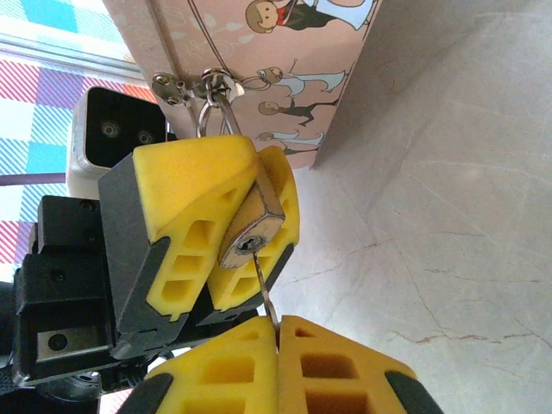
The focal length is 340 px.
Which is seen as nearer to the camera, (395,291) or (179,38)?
(179,38)

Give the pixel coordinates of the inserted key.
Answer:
[265,295]

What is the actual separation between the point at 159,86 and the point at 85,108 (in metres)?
0.051

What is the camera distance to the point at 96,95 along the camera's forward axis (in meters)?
0.164

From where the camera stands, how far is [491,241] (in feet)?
0.417

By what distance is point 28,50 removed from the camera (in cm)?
71.6

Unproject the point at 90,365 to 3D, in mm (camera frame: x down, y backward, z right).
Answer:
(58, -125, -68)

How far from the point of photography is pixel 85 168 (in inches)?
6.25

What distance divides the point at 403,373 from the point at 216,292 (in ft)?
0.267

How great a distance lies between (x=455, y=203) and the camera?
14.2 cm

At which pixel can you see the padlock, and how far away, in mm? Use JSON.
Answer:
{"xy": [250, 225], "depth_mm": 101}

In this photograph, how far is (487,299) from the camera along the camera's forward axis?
127mm

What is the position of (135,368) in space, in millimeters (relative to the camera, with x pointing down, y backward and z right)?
(78, -163, -66)

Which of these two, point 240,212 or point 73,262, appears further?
point 73,262

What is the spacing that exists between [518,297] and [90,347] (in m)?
0.154

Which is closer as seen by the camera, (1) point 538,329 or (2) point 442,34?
(1) point 538,329

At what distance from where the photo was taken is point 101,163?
0.161 m

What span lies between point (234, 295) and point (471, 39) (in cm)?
14.4

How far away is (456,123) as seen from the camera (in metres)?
0.145
